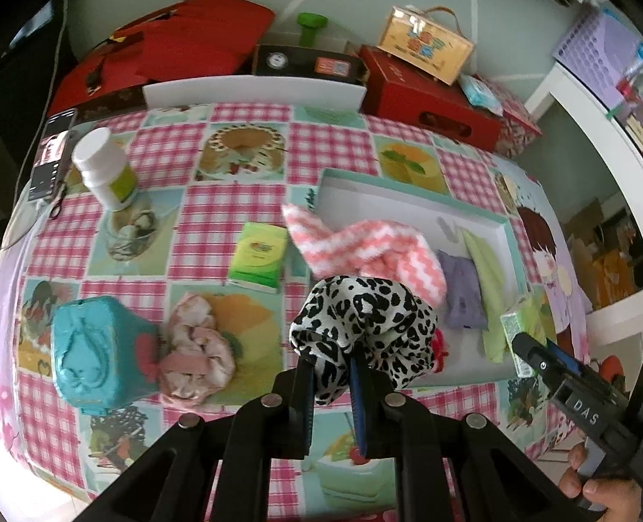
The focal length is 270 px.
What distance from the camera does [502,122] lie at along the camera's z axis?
20.58 inches

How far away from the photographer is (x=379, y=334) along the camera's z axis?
0.360 ft

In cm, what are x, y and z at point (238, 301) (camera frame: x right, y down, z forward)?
(-7.9, 3.8, 24.6)

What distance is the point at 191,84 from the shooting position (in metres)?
0.352

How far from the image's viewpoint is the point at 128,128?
313 mm

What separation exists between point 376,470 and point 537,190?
62.8 centimetres

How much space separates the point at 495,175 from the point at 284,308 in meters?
0.467

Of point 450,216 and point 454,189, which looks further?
point 454,189

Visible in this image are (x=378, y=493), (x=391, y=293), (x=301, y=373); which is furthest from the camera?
(x=378, y=493)

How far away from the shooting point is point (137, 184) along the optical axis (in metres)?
0.270

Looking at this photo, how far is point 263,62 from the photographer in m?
0.344

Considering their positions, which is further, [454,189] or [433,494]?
[454,189]

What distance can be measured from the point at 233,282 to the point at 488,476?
0.815 feet

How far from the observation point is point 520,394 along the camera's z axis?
249 mm

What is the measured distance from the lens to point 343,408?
0.720 ft

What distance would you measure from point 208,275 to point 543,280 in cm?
49.7

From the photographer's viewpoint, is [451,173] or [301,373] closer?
[301,373]

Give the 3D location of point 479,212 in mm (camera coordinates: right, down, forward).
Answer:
(226, -75, 332)

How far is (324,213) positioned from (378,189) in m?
0.078

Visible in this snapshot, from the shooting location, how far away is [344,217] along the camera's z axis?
304 millimetres

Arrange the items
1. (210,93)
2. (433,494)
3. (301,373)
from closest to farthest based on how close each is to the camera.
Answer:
(433,494), (301,373), (210,93)

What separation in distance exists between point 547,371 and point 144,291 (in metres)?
0.360

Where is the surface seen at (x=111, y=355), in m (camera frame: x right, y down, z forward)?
(-0.141, 0.060, 0.129)
